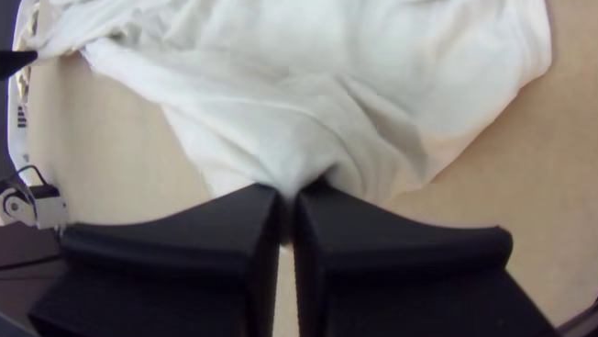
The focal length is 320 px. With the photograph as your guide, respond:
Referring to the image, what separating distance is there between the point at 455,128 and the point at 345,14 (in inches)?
3.28

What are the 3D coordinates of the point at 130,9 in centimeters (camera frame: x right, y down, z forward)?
(-15.7, -13.9, 23.3)

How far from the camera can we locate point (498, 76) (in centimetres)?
11.8

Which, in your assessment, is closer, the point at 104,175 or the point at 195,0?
the point at 195,0

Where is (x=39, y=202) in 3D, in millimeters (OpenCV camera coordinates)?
(-427, 86, 396)

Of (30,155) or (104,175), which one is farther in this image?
(30,155)

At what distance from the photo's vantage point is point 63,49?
0.309 meters

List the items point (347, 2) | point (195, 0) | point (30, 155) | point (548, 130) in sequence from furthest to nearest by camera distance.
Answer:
point (30, 155)
point (195, 0)
point (347, 2)
point (548, 130)

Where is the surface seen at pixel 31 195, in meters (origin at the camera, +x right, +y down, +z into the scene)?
(-0.451, 0.077, 0.397)

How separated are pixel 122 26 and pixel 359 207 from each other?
275 mm

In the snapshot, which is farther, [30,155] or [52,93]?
[30,155]

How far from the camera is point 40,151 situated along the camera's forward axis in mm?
493

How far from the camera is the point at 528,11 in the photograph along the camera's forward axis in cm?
11.0

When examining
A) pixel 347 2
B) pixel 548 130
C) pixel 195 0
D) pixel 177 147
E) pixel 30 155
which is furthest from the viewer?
pixel 30 155

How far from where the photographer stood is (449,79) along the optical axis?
13.5 centimetres

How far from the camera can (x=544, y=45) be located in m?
0.110

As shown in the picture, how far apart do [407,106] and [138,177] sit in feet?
0.846

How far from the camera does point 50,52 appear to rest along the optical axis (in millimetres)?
328

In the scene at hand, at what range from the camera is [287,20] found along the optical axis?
0.172 meters

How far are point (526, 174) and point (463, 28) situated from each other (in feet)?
0.266

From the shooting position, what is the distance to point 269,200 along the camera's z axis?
79 millimetres

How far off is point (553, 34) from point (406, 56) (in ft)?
0.274

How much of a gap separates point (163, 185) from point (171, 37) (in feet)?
0.427
